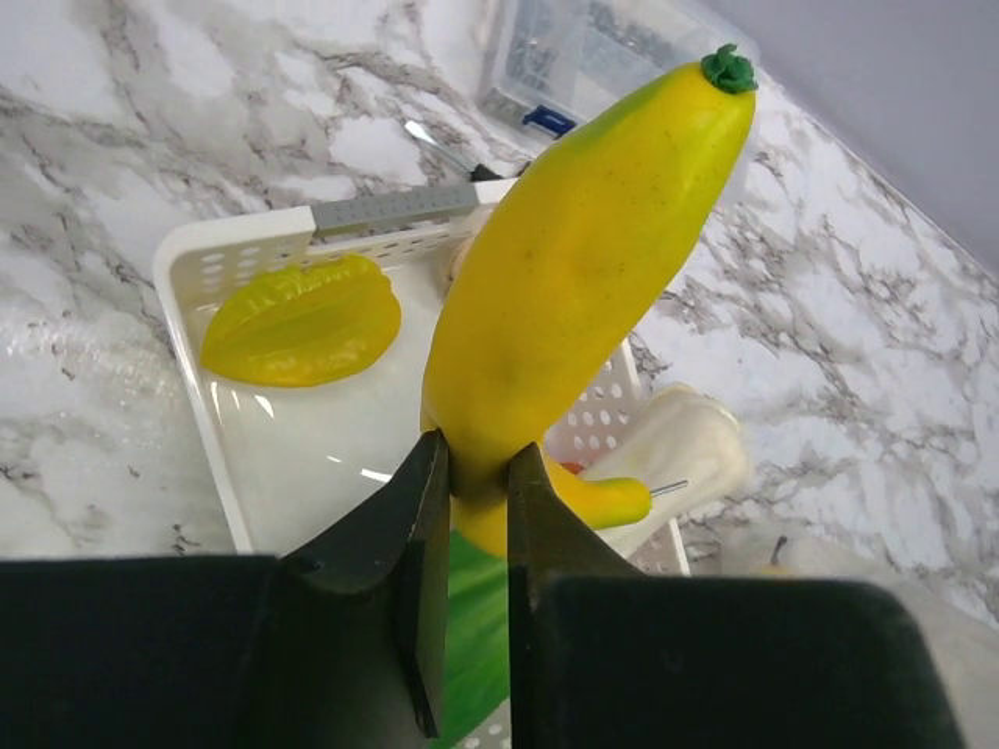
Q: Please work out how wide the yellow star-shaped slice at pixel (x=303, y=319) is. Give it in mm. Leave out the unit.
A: 56
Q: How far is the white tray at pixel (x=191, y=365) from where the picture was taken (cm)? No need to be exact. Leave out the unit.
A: 24
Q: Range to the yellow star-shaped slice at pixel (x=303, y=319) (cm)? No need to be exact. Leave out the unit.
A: 28
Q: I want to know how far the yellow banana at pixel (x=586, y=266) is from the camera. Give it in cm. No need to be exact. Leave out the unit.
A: 10
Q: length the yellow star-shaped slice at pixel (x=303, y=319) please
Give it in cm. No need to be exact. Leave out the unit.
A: 9
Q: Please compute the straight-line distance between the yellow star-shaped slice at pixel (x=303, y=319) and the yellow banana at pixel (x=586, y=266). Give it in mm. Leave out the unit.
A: 213
